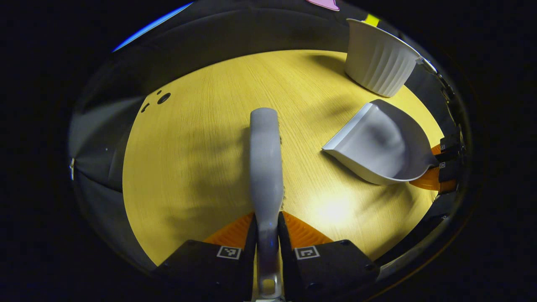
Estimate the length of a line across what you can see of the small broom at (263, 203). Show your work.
Actual size ≈ 2.5 cm
Opposite edges: (253, 204), (282, 203)
Size in the image = √((282 - 253)² + (204 - 203)²) = 29 px
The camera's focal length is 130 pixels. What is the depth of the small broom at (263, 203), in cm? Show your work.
Depth = focal length · actual size / size in the image = 130 · 2.5 / 29 = 11.2 cm
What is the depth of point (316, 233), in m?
0.091
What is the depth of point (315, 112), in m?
0.221
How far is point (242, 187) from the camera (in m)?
0.173
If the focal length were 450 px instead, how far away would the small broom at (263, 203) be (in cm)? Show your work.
Depth = focal length · actual size / size in the image = 450 · 2.5 / 29 = 38.8 cm
